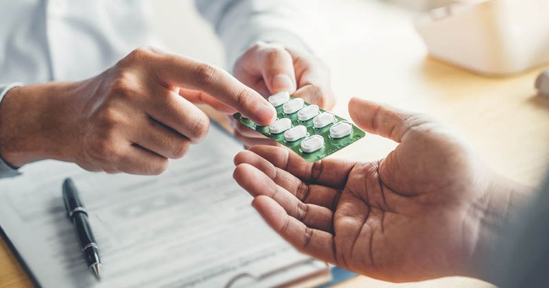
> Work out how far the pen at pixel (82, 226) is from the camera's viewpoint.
55.3 cm
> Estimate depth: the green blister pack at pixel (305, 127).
54.4 cm
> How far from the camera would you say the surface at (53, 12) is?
73.4 cm
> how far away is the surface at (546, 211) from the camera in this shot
37.7 cm
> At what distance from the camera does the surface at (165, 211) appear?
58.1 cm
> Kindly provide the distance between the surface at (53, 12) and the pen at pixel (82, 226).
26.6 cm
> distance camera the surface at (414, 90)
73.2 cm
